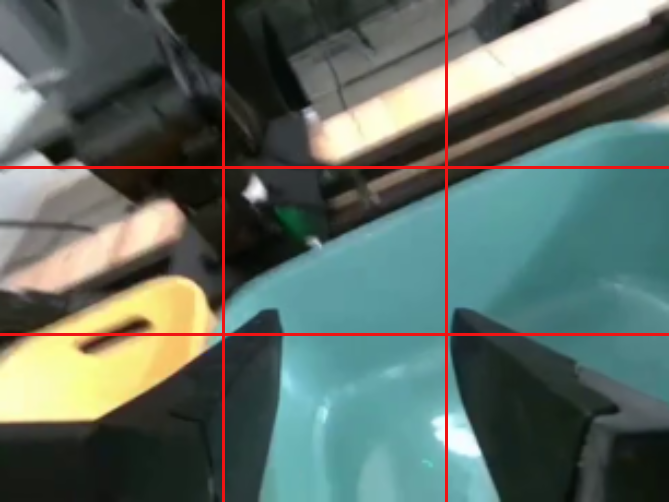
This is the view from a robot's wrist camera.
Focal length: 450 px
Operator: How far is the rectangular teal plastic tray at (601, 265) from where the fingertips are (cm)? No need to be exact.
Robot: 15 cm.
